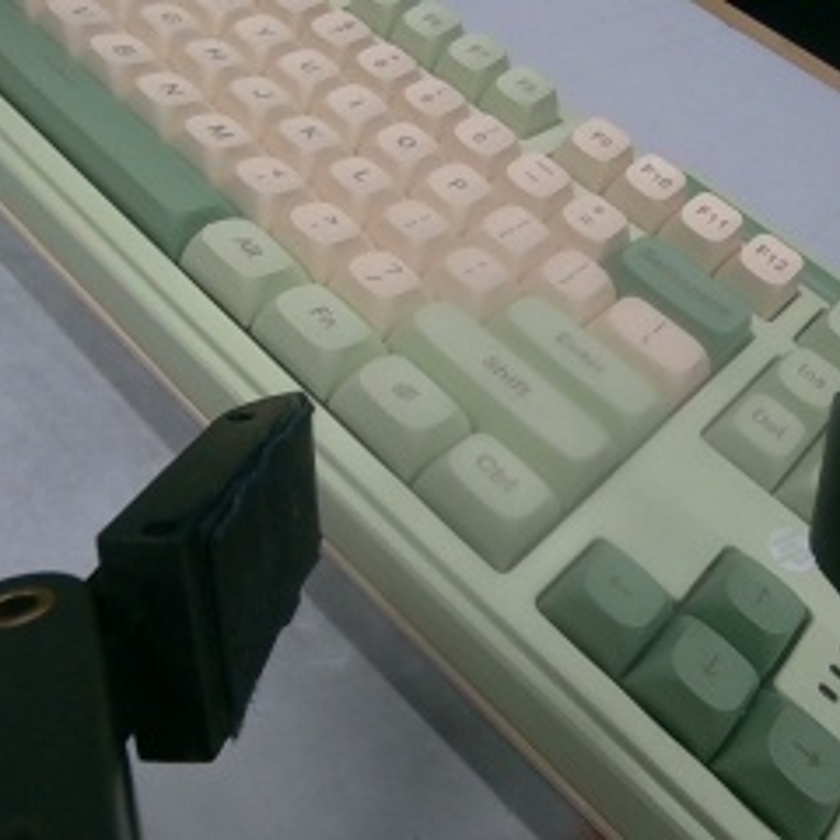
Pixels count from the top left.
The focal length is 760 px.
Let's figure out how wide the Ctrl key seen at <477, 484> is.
It measures about 2.2 centimeters.
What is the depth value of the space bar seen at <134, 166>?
I'd estimate 16.2 centimeters.
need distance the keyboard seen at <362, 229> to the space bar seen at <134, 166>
The distance is about 4.9 centimeters.
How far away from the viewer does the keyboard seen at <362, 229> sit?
It's roughly 17.5 centimeters from the lens.
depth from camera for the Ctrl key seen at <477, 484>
Depth: 13.5 centimeters.
